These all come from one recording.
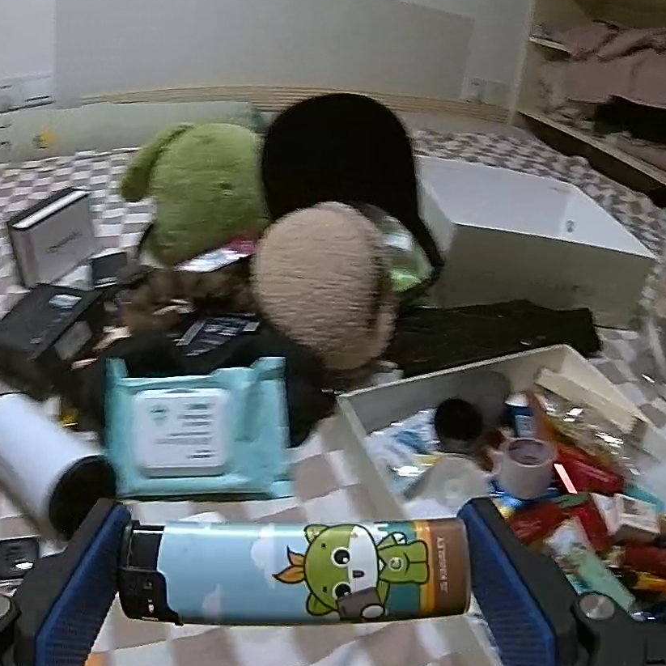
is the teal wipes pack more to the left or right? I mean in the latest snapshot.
left
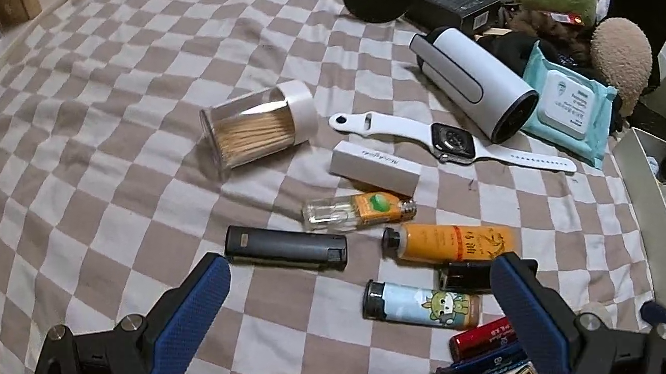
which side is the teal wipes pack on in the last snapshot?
right
